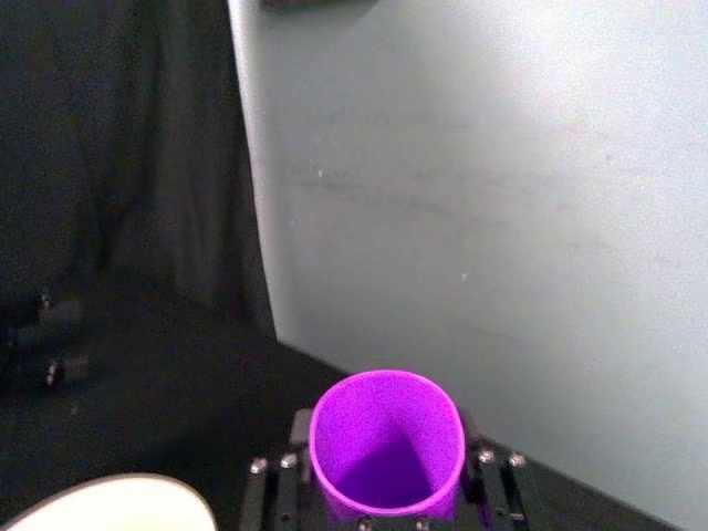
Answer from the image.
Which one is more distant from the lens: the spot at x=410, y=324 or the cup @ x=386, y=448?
The spot at x=410, y=324
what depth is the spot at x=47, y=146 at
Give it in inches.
Approximately 28.9 inches
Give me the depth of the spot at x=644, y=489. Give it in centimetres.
Approximately 64.2 centimetres
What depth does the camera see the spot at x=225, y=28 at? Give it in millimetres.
Approximately 808 millimetres
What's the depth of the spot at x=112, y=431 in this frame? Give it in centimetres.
Approximately 43.4 centimetres
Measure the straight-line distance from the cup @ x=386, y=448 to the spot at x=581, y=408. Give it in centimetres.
Approximately 61.8 centimetres
